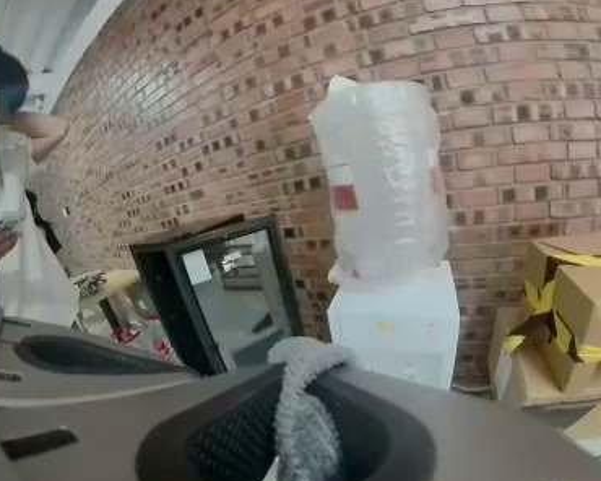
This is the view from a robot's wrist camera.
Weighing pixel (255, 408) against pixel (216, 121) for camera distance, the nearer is pixel (255, 408).
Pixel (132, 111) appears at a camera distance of 1074 mm.
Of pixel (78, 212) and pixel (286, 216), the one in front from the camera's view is pixel (286, 216).
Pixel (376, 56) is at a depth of 573 mm.
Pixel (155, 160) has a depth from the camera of 1128 mm.
